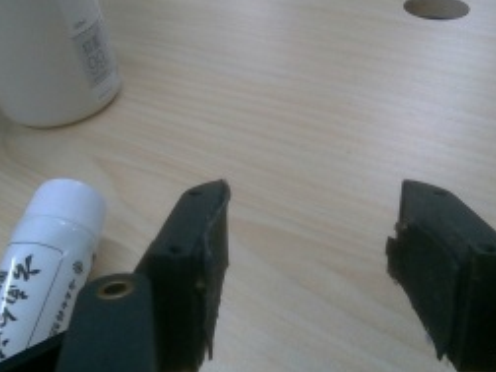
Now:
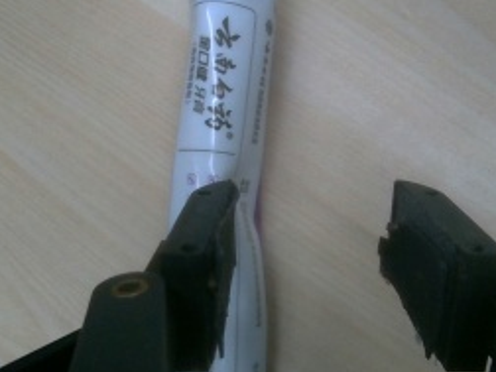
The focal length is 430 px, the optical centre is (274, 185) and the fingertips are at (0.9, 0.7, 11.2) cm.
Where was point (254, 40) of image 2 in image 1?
[56, 275]
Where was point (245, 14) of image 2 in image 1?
[50, 253]
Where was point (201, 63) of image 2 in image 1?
out of view
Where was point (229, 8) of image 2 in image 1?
[35, 248]
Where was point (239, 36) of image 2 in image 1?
[39, 271]
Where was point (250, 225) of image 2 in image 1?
out of view
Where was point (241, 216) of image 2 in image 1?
out of view
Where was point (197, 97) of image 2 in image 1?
out of view
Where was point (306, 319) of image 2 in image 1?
out of view
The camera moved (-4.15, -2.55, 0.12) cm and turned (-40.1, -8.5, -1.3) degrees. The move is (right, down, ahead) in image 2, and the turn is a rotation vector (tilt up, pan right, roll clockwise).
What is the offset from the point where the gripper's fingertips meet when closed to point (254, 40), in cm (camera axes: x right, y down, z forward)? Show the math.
Same point in image 1: (56, 275)
Lens distortion: small
With the camera's turn undone = (56, 275) rotated by (40.1, 8.5, 1.3) degrees = (116, -47)
Disparity in x = 116 - 254 = -138 px
Pixels from centre = 116 - 274 = -158 px
Depth = (focal length * move right - pixels from centre * move ahead) / disparity = (430 * (-4.15) - (-158) * 0.12) / (-138) = (-1784.5 - (-18.96)) / (-138) = -1765.54 / (-138) = 12.8 cm
Right of the camera = (x - centre x) * depth / focal length = (254 - 274) * 12.8 / 430 = -0.6 cm
Down from the camera = (y - centre y) * depth / focal length = (40 - 185) * 12.8 / 430 = -4.3 cm
From the fingertips = (right, down, depth) - fingertips = (-0.6, -4.3, 12.8) - (0.9, 0.7, 11.2) = (-1.5, -5.0, 1.6) cm
If I closed now, would that point be between the fingertips? no
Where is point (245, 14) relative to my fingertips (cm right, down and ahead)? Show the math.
Same point in image 1: (50, 253)
Lens distortion: small
With the camera's turn undone = (50, 253) rotated by (40.1, 8.5, 1.3) degrees = (103, -74)
Disparity in x = 103 - 245 = -142 px
Pixels from centre = 103 - 274 = -171 px
Depth = (focal length * move right - pixels from centre * move ahead) / disparity = (430 * (-4.15) - (-171) * 0.12) / (-142) = (-1784.5 - (-20.52)) / (-142) = -1763.98 / (-142) = 12.4 cm
Right of the camera = (x - centre x) * depth / focal length = (245 - 274) * 12.4 / 430 = -0.8 cm
Down from the camera = (y - centre y) * depth / focal length = (14 - 185) * 12.4 / 430 = -4.9 cm
From the fingertips = (right, down, depth) - fingertips = (-0.8, -4.9, 12.4) - (0.9, 0.7, 11.2) = (-1.7, -5.6, 1.2) cm
If I closed now, would that point be between the fingertips? no
